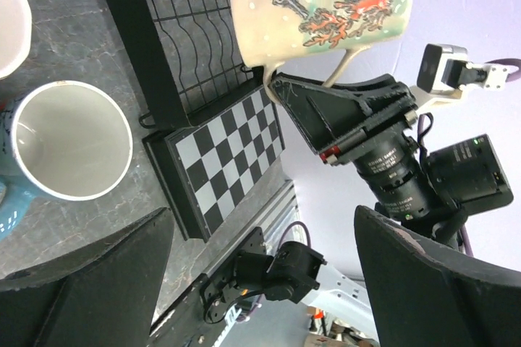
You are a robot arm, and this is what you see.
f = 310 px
**After a horizontal mirror of the image, is the tall cream mug at 287,29 found to the right or left of the blue mug at 49,146?**
Left.

**In standard pixel coordinates, does the tall cream mug at 287,29 have a larger x-coordinate than the blue mug at 49,146?**
Yes.

**If fog creeps into the image from the top edge, which of the blue mug at 49,146 or the tall cream mug at 287,29 is swallowed first?**
The tall cream mug.

